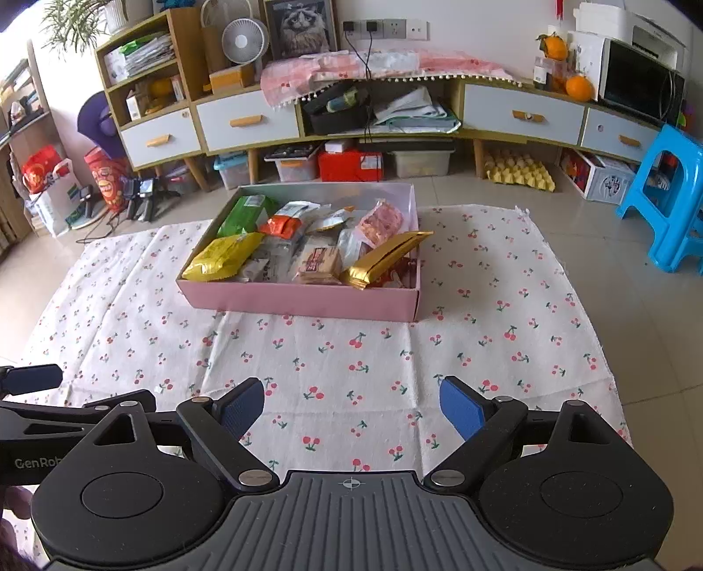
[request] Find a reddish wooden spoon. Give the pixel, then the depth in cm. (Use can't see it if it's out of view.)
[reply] can't see it
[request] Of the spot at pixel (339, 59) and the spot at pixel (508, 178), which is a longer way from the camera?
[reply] The spot at pixel (508, 178).
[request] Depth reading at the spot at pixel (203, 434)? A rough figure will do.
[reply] 7 cm.
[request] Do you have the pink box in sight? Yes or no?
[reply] Yes.
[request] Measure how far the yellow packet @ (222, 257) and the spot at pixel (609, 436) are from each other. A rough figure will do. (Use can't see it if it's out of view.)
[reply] 31 cm.
